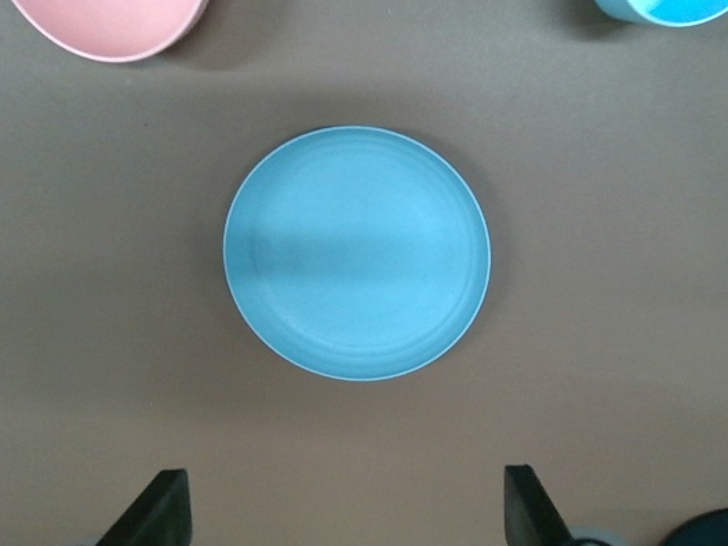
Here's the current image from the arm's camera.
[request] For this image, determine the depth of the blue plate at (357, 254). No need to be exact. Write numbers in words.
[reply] forty-two centimetres
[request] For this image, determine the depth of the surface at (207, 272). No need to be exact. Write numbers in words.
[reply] forty-four centimetres
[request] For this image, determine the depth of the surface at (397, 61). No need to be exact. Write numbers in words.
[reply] thirty-seven centimetres
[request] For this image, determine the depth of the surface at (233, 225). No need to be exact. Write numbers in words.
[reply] forty-two centimetres
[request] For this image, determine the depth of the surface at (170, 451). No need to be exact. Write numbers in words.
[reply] fifty-one centimetres
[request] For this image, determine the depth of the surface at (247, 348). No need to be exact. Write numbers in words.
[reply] forty-six centimetres
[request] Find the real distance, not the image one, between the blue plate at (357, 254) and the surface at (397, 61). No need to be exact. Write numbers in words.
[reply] fourteen centimetres
